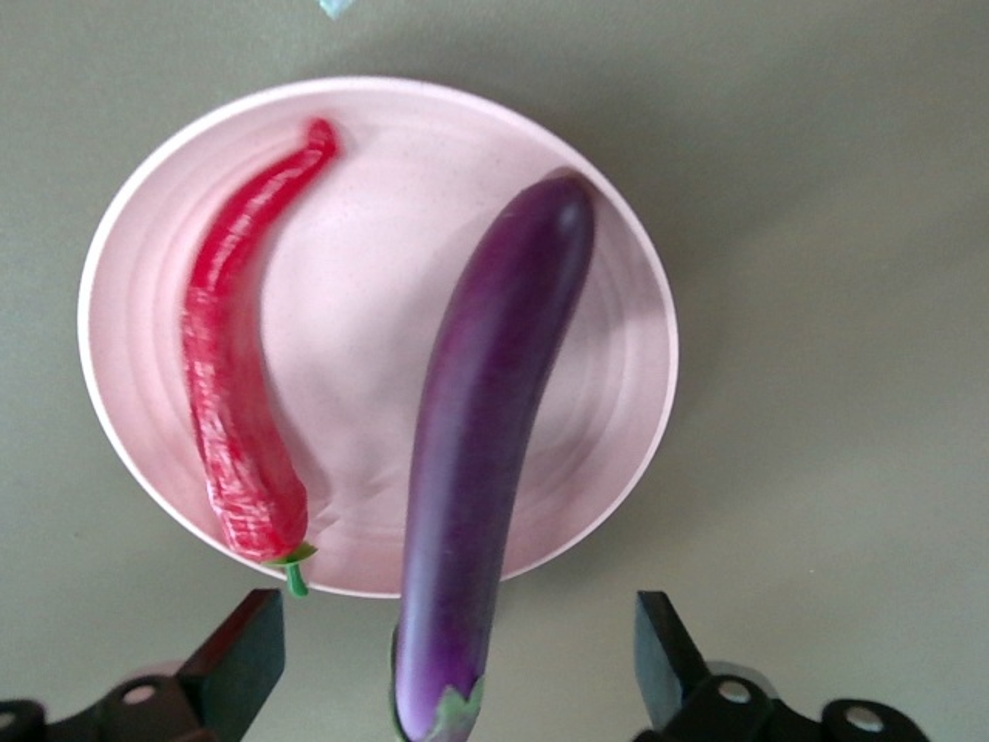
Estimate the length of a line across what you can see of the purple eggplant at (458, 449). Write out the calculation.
Physical size ≈ 3.6 cm
Endpoints: (415, 439), (522, 465)
Size in pixels = sqrt((522 - 415)^2 + (465 - 439)^2) = 110 px
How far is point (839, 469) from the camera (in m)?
0.269
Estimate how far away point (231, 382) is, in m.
0.200
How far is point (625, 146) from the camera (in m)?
0.196
